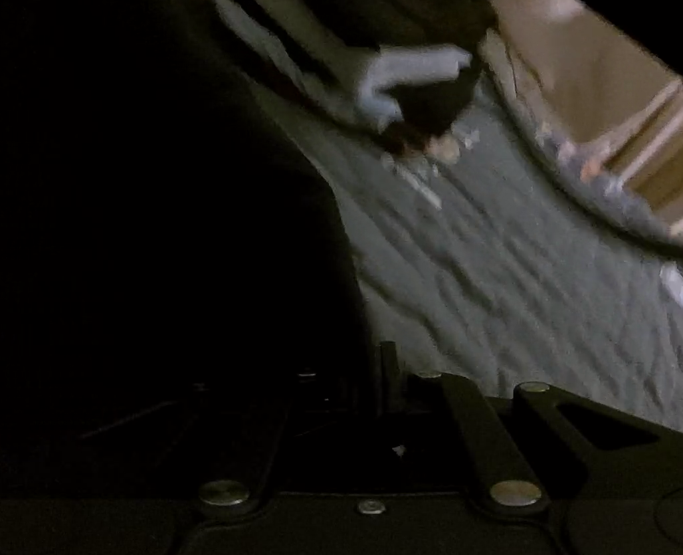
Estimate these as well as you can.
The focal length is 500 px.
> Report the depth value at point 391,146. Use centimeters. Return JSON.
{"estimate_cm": 39.6}
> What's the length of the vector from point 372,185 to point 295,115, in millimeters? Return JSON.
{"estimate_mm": 82}
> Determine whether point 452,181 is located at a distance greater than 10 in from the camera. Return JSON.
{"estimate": true}
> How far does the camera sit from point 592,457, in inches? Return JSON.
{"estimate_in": 2.6}
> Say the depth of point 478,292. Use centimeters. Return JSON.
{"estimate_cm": 34.7}
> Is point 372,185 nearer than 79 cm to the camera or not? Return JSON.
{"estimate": true}
